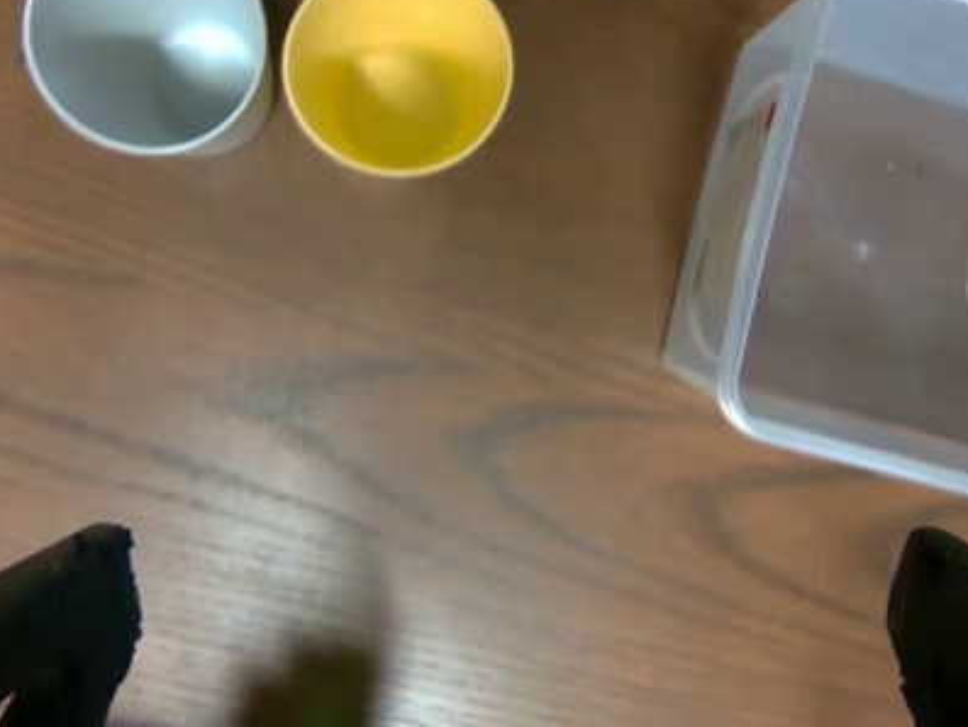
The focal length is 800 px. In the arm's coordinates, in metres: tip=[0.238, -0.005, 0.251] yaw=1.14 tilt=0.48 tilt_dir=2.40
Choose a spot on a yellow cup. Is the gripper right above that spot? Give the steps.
Yellow cup: pixel (396, 59)
Where the gripper would land: (408, 362)
Offset right in the picture ≈ -0.007 m
Offset up in the picture ≈ 0.131 m
Picture right, in the arm's axes = (cos(yaw), sin(yaw)) = (cos(1.14), sin(1.14)) = (0.418, 0.909)
Picture up, in the arm's axes = (-sin(yaw), cos(yaw)) = (-0.909, 0.418)
Move = offset right * picture right + offset up * picture up = -0.007 * (0.418, 0.909) + 0.131 * (-0.909, 0.418) = (-0.122, 0.048) m
Target = tip + move = (0.238, -0.005) + (-0.122, 0.048) = (0.116, 0.043) m
Distance to move = sqrt((-0.122)^2 + 0.048^2) = 0.131 m
Lined up (within 0.02 m)? 0.131 >= 0.02, so no
